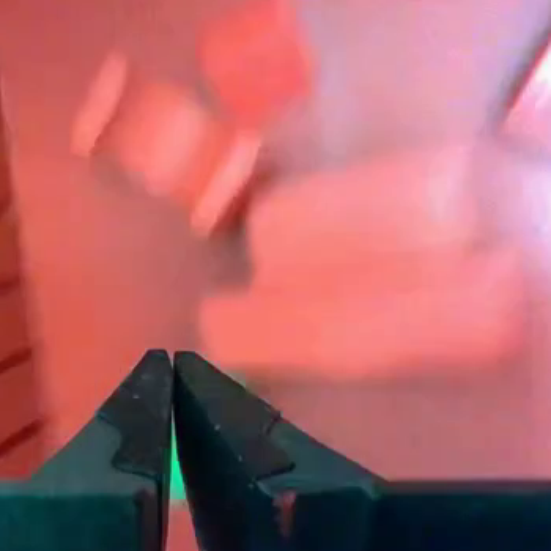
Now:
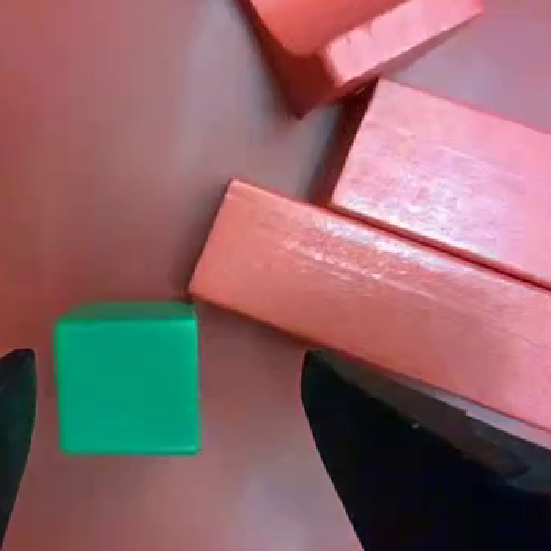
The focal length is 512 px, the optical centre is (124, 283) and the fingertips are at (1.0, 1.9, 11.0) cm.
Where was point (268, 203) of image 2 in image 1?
[227, 301]
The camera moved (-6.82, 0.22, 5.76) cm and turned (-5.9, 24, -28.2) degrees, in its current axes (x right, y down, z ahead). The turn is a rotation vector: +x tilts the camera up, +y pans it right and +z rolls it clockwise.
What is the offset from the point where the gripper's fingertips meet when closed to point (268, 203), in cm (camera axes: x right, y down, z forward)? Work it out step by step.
In image 1: (227, 301)
Lens distortion: small
Without the rotation = (227, 301) rotated by (5.9, -24, 28.2) degrees = (10, 244)
Shift in x = 10 - 268 = -258 px
Pixels from centre = 10 - 124 = -114 px
Depth = (focal length * move right - pixels from centre * move ahead) / shift = (512 * (-6.82) - (-114) * 5.76) / (-258) = (-3491.84 - (-656.64)) / (-258) = -2835.2 / (-258) = 11.0 cm
Right of the camera = (x - centre x) * depth / focal length = (268 - 124) * 11.0 / 512 = 3.1 cm
Down from the camera = (y - centre y) * depth / focal length = (203 - 283) * 11.0 / 512 = -1.7 cm
From the fingertips = (right, down, depth) - fingertips = (3.1, -1.7, 11.0) - (1.0, 1.9, 11.0) = (2.1, -3.6, 0.0) cm
If I closed now, would that point be between the fingertips? no
